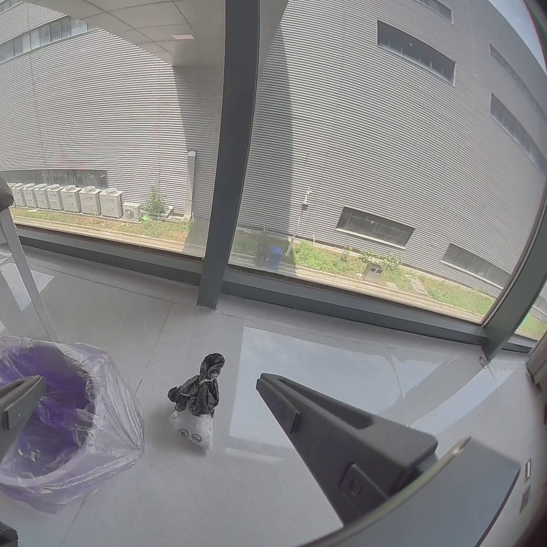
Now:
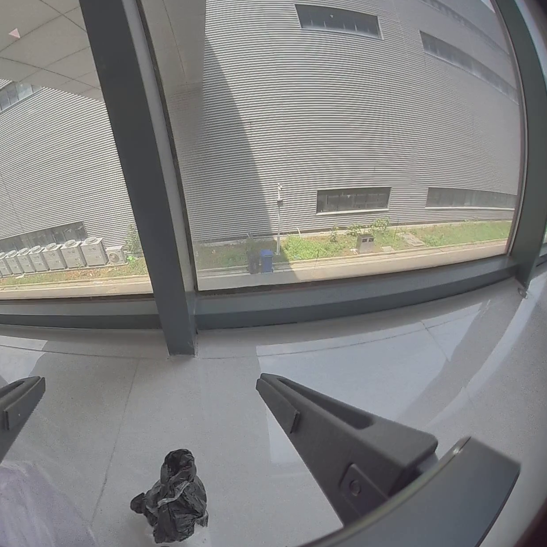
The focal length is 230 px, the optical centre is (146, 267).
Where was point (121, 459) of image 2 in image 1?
[154, 368]
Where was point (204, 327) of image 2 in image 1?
[223, 293]
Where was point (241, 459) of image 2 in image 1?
[237, 384]
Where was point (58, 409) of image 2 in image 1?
[104, 327]
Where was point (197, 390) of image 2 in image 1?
[213, 333]
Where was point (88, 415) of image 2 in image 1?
[130, 334]
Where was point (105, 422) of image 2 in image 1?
[143, 341]
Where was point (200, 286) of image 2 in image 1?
[228, 262]
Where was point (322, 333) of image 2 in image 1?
[307, 321]
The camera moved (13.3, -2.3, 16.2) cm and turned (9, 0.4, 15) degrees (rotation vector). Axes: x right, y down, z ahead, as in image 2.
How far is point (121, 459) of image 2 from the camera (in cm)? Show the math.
Same point in image 1: (154, 368)
Lens distortion: too large to triangulate
Depth ≈ 33.7 cm
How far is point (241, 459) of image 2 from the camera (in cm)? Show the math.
Same point in image 1: (237, 384)
Lens distortion: too large to triangulate
Depth ≈ 29.2 cm
